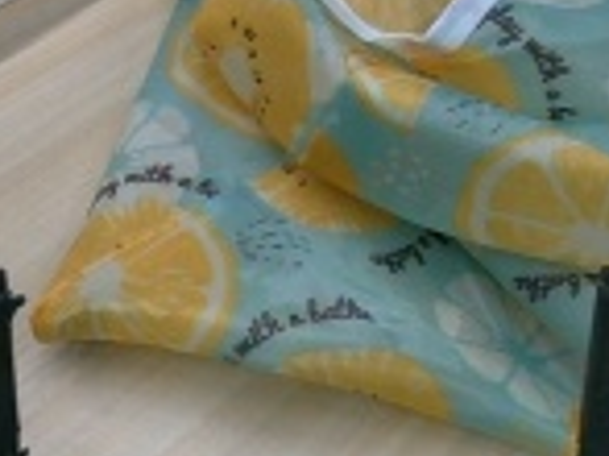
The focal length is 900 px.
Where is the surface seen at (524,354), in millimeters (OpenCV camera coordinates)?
(45, 26, 189)

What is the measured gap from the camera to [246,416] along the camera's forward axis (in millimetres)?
187

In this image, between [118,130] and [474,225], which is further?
[118,130]

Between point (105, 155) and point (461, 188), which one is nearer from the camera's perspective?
point (461, 188)

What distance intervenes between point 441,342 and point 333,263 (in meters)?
0.027

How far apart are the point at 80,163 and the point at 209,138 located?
3.8 cm

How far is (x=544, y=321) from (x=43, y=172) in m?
0.122

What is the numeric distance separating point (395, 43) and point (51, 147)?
0.300 feet

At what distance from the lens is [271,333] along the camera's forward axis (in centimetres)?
17.8

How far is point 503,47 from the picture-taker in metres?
0.185

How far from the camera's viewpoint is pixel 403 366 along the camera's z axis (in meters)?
0.179

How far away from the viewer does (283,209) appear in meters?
0.196

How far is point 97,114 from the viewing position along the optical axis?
231 millimetres

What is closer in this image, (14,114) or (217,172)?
(217,172)

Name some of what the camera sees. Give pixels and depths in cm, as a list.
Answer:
- fruit-print cloth bag (598, 118): 18.6 cm

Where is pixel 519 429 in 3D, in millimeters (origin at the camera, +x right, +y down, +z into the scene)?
(43, 41, 184)

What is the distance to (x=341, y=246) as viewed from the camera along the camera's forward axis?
0.633ft

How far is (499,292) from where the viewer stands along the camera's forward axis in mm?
195
